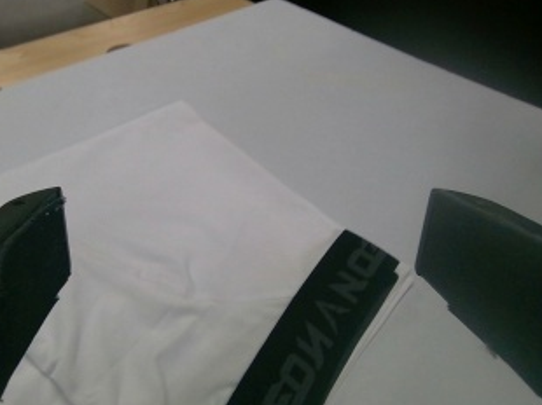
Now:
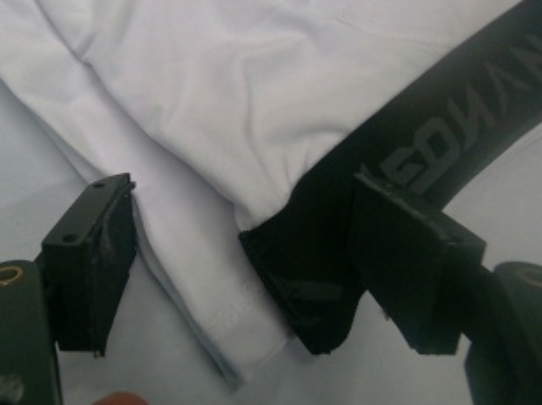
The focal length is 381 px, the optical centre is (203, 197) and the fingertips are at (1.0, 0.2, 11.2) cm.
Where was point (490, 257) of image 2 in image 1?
out of view
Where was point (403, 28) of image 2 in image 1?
[257, 292]
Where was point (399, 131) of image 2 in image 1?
[269, 372]
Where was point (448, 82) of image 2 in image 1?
[293, 324]
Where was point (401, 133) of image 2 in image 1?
[271, 373]
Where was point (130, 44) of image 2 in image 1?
[81, 362]
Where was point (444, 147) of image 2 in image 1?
[302, 374]
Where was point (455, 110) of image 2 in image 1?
[302, 344]
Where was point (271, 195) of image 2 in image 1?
out of view
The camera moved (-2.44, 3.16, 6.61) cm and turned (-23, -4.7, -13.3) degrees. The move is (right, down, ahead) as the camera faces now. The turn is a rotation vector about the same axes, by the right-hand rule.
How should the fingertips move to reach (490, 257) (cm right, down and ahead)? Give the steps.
In image 1: out of view, so can't triangulate
Estimated depth ~ 12.2 cm
Right of the camera = (x - centre x) * depth / focal length = (490 - 203) * 12.2 / 381 = 9.2 cm
Down from the camera = (y - centre y) * depth / focal length = (257 - 197) * 12.2 / 381 = 1.9 cm
From the fingertips = (right, down, depth) - fingertips = (9.2, 1.9, 12.2) - (1.0, 0.2, 11.2) = (8.2, 1.7, 1.0) cm
Is that point where the fingertips would close? no
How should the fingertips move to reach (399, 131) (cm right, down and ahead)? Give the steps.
In image 1: (269, 372)
Lens distortion: small
With the camera's turn undone = (269, 372) rotated by (23, 4.7, 13.3) degrees = (272, 223)
Shift in x = 272 - 399 = -127 px
Pixels from centre = 272 - 203 = 69 px
Depth = (focal length * move right - pixels from centre * move ahead) / shift = (381 * (-2.44) - 69 * 6.61) / (-127) = (-929.64 - 456.09) / (-127) = -1385.73 / (-127) = 10.9 cm
Right of the camera = (x - centre x) * depth / focal length = (399 - 203) * 10.9 / 381 = 5.6 cm
Down from the camera = (y - centre y) * depth / focal length = (131 - 197) * 10.9 / 381 = -1.9 cm
From the fingertips = (right, down, depth) - fingertips = (5.6, -1.9, 10.9) - (1.0, 0.2, 11.2) = (4.6, -2.1, -0.3) cm
Is that point where the fingertips would close? no
